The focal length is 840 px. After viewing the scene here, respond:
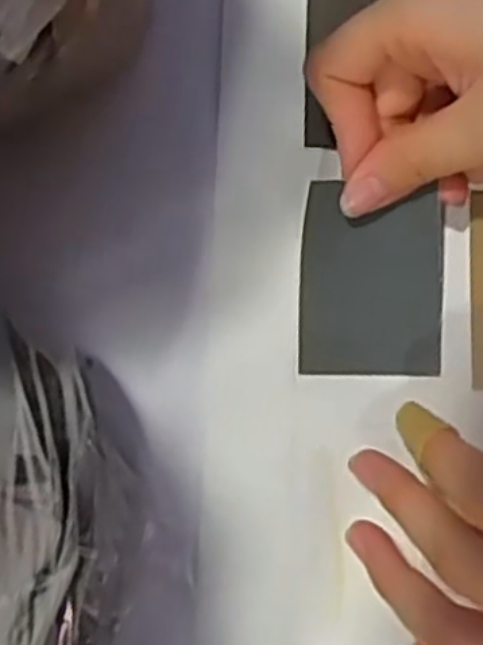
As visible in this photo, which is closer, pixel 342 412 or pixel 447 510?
pixel 447 510

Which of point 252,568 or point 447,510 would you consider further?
point 252,568

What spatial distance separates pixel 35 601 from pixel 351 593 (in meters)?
0.118

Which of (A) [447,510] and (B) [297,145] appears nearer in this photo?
(A) [447,510]

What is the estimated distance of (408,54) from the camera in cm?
24.5

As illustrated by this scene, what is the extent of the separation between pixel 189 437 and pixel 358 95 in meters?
0.126

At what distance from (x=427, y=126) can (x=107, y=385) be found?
0.137 metres

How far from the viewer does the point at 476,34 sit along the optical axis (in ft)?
0.759

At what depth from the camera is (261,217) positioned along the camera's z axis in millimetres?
293

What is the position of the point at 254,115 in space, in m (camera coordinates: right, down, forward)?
(0.004, -0.074, 0.295)

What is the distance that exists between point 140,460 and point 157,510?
0.017m

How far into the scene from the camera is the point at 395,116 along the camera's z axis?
0.891 feet

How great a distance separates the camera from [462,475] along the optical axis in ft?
0.781

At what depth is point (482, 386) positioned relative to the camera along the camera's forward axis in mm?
288

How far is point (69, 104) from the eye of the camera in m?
0.286

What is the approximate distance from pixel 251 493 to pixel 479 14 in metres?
0.166

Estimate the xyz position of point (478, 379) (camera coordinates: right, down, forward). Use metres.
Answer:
(0.081, 0.019, 0.289)

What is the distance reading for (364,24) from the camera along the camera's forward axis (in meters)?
0.243

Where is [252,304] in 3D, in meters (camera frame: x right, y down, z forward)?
(0.004, -0.007, 0.293)

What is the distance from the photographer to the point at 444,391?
0.288 meters

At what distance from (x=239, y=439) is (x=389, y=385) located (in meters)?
0.053
